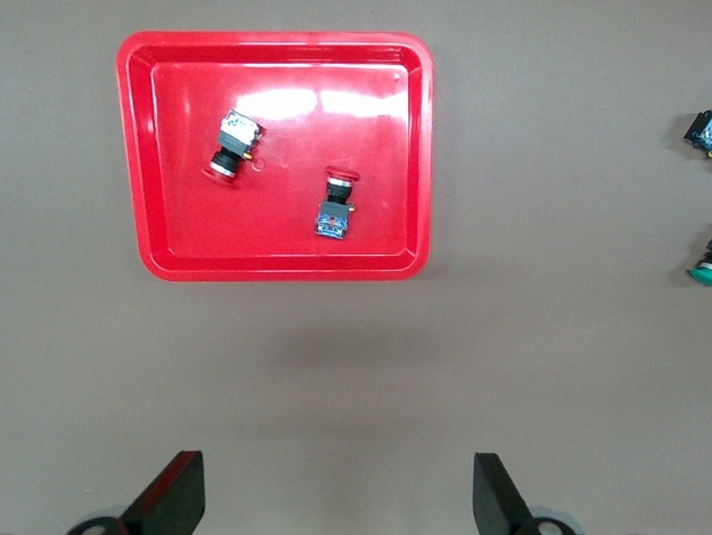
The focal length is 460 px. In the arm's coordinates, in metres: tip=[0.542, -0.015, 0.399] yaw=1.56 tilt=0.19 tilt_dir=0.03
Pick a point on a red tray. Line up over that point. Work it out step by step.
Red tray: at (340, 100)
Going straight down, the gripper lands at: (357, 248)
Gap right in the picture ≈ -0.014 m
Gap up in the picture ≈ 0.170 m
Picture right, in the arm's axes = (cos(yaw), sin(yaw)) = (cos(1.56), sin(1.56)) = (0.011, 1.000)
Picture up, in the arm's axes = (-sin(yaw), cos(yaw)) = (-1.000, 0.011)
Move = gap right × picture right + gap up × picture up = -0.014 × (0.011, 1.000) + 0.170 × (-1.000, 0.011) = (-0.170, -0.012) m
Target = tip + move = (0.542, -0.015) + (-0.170, -0.012) = (0.372, -0.027) m
Distance to move = √((-0.170)² + (-0.012)²) = 0.170 m
Lined up to begin with (within 0.02 m)? 0.170 ≥ 0.02, so no
